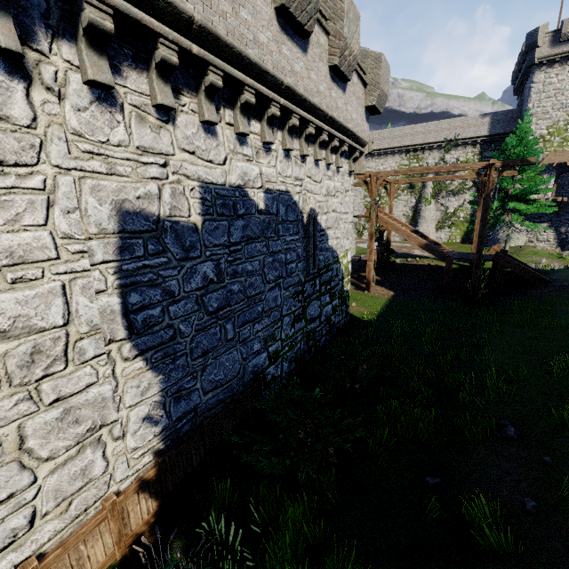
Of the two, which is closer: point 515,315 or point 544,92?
point 515,315

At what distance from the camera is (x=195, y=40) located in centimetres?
467

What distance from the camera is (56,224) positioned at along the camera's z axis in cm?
362

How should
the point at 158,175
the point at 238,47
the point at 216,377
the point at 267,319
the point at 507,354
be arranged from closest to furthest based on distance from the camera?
the point at 158,175 → the point at 238,47 → the point at 216,377 → the point at 267,319 → the point at 507,354

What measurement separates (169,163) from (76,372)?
3.59m

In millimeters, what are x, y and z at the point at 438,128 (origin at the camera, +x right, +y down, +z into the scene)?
(20739, -20978, 38250)

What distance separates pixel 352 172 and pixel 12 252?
12410 millimetres

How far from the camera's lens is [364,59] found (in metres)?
11.6

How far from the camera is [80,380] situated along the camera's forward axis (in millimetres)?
4066

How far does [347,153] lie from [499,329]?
982 centimetres

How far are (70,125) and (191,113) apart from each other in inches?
85.4

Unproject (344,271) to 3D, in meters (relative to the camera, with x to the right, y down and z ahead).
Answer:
(2.84, -0.61, 13.45)

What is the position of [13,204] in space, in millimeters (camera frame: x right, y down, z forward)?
(-3102, -922, 3260)

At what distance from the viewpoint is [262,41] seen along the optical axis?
593cm

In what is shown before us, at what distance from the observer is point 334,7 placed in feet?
26.8

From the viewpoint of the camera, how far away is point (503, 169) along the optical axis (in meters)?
14.8

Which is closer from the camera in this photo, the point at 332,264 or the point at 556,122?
the point at 332,264

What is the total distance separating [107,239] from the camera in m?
4.20

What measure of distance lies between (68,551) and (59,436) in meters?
1.68

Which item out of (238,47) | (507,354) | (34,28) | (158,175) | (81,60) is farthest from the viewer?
(507,354)

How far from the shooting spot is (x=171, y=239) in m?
5.14

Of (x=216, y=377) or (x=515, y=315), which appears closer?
(x=216, y=377)

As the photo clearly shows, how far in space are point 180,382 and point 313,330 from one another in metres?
6.25
